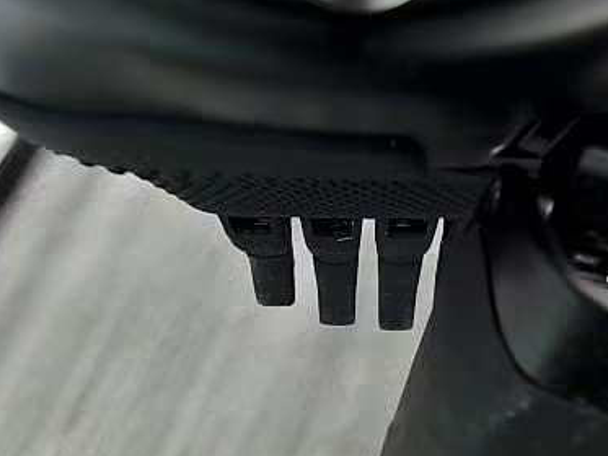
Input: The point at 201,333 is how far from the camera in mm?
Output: Close to 466 mm.
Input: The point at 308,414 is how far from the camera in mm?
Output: Close to 434 mm.
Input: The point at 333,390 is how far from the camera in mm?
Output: Close to 438 mm.
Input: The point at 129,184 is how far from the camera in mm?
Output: Close to 514 mm.
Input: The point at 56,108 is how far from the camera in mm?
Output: Close to 59 mm.
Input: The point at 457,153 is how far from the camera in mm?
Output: Close to 58 mm.
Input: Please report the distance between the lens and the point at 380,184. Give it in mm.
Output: The depth is 68 mm.
